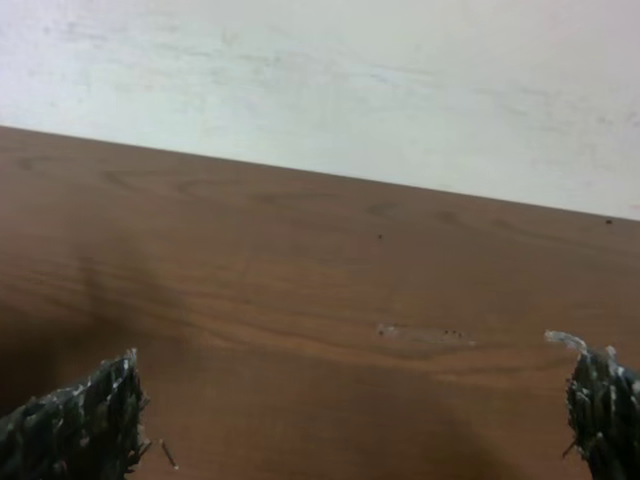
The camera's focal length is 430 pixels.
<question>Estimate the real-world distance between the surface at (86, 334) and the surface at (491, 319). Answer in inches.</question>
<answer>12.9</answer>
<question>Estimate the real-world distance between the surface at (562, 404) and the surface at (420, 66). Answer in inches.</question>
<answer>16.3</answer>
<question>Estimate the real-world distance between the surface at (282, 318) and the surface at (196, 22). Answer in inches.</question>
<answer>15.7</answer>
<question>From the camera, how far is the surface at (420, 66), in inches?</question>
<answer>21.1</answer>
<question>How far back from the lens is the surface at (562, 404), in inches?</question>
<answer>12.0</answer>
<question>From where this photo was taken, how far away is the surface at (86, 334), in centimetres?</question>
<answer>32.3</answer>
